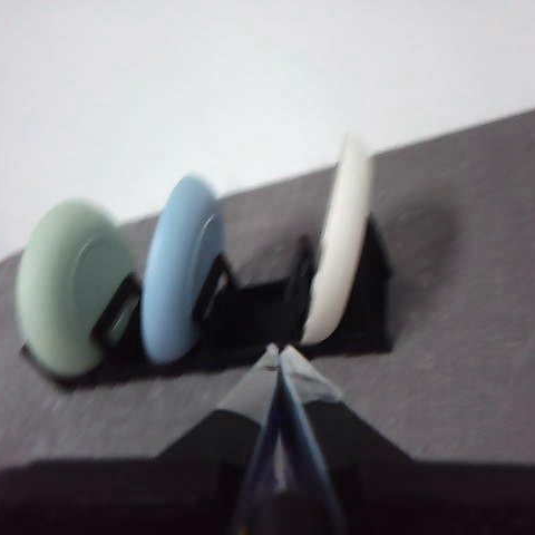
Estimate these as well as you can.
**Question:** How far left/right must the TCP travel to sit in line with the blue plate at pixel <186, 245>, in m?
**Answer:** 0.083 meters left

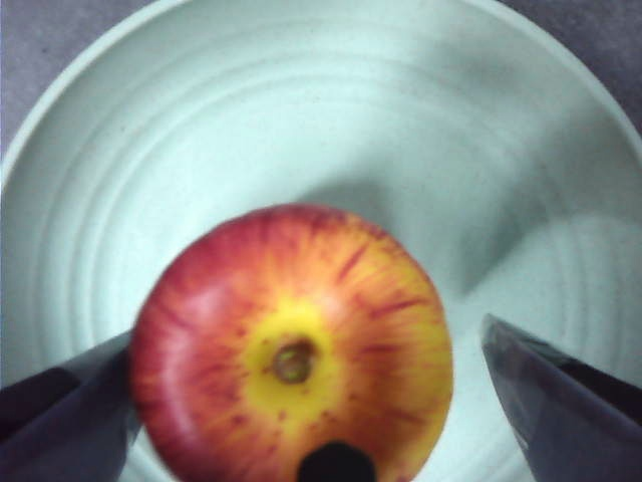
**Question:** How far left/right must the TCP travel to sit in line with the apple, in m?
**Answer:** 0.007 meters left

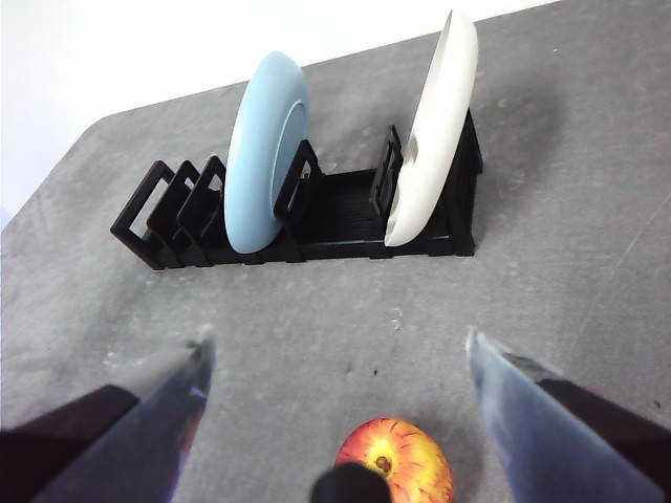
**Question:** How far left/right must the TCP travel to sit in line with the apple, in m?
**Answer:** 0.029 meters right

